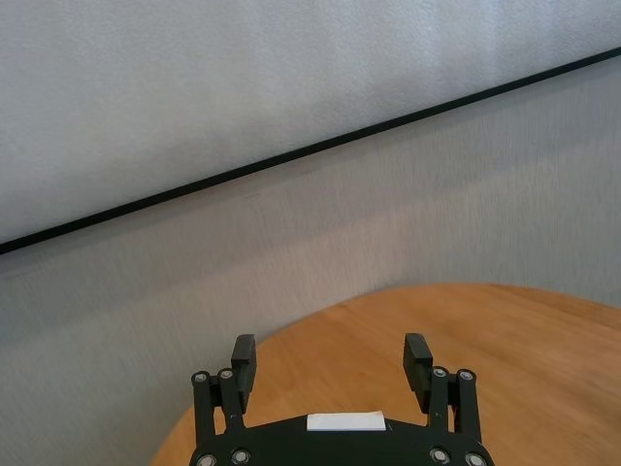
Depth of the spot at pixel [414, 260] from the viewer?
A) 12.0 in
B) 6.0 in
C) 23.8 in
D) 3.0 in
C
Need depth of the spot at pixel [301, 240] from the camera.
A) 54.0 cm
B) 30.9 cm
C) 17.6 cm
A
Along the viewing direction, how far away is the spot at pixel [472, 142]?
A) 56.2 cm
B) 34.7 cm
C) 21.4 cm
A
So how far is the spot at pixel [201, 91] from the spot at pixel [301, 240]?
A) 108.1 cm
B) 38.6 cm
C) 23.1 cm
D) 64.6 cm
C
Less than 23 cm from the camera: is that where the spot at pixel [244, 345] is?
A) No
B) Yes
B
